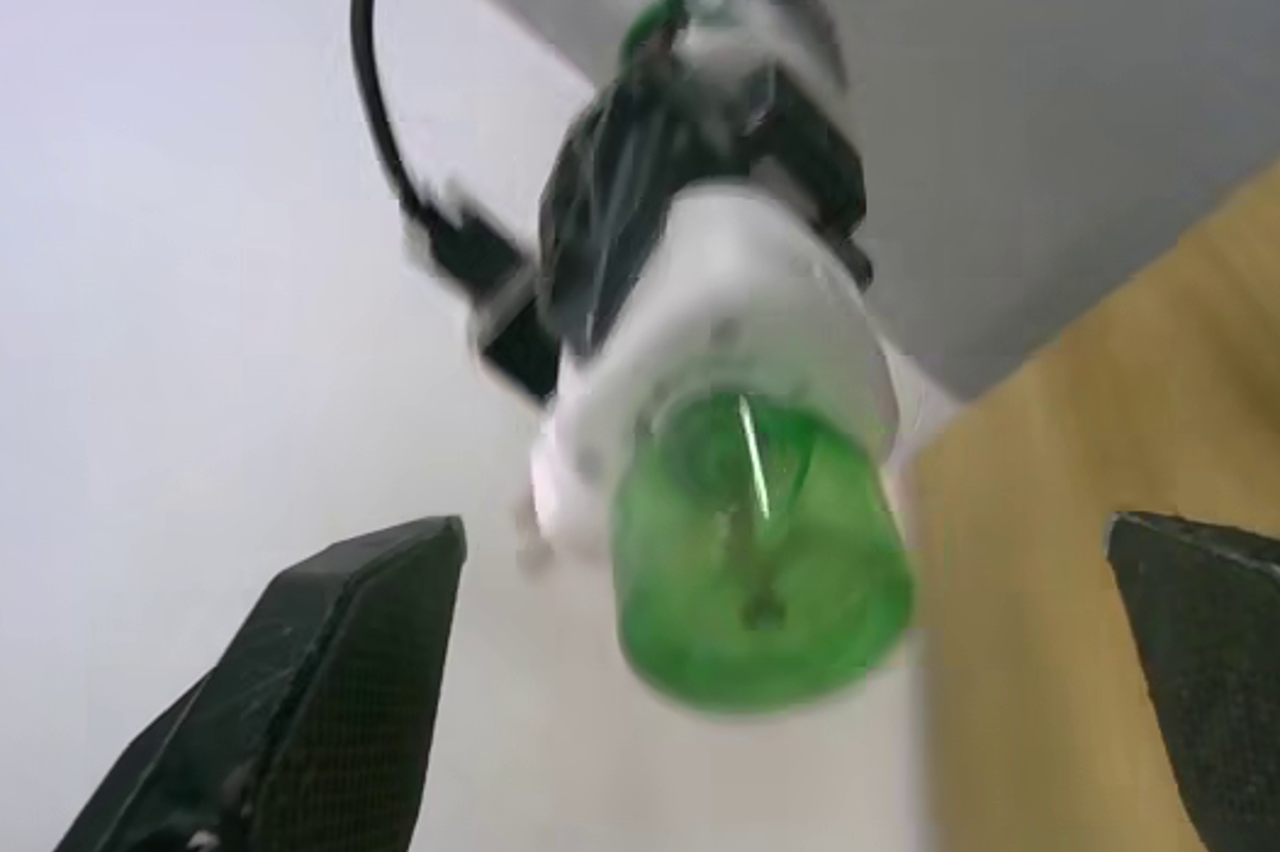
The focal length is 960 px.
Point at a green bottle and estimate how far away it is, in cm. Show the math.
Pixel: (762, 570)
Edge pixels: (762, 400), (762, 709)
Size in pixels = 709 - 400 = 309 px
Physical size ~ 4.6 cm
Distance = focal length * physical size / size in pixels = 960 * 4.6 / 309 = 14.3 cm
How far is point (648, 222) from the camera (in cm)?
17.1
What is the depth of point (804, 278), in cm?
14.7
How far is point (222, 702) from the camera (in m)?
0.065
